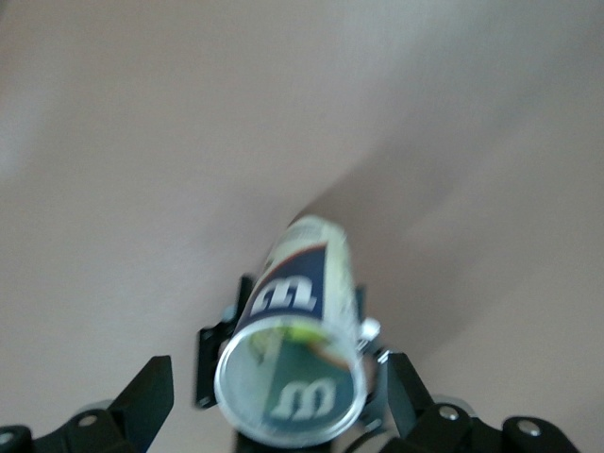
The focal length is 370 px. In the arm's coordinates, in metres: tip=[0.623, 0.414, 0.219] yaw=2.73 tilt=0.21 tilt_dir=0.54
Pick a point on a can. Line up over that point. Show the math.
Can: pixel (292, 377)
Spot straight below the gripper: (316, 228)
Error right in the picture: about 0.001 m
Error up in the picture: about -0.029 m
Picture right, in the arm's axes = (cos(yaw), sin(yaw)) = (cos(2.73), sin(2.73)) = (-0.916, 0.400)
Picture up, in the arm's axes = (-sin(yaw), cos(yaw)) = (-0.400, -0.916)
Move = error right * picture right + error up * picture up = 0.001 * (-0.916, 0.400) + (-0.029) * (-0.400, -0.916) = (0.011, 0.027) m
Goal = tip + move = (0.623, 0.414) + (0.011, 0.027) = (0.634, 0.441) m
Distance to move = sqrt(0.011^2 + 0.027^2) = 0.029 m
Lined up already (within 0.02 m)? 0.029 >= 0.02, so no
